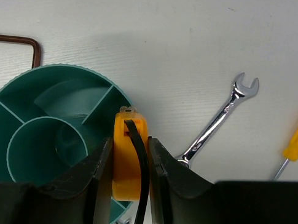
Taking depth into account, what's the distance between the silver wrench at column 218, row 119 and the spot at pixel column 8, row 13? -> 0.288 meters.
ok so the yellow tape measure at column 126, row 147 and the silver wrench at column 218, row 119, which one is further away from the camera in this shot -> The silver wrench.
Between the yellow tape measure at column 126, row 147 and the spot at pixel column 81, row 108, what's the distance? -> 0.152 meters.
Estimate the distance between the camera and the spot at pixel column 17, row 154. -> 0.182 meters.
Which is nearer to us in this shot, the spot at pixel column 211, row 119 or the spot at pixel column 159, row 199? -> The spot at pixel column 159, row 199.
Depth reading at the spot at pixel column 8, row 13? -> 0.287 meters.
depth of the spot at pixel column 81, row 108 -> 0.271 meters.
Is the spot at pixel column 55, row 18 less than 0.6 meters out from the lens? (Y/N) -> Y.
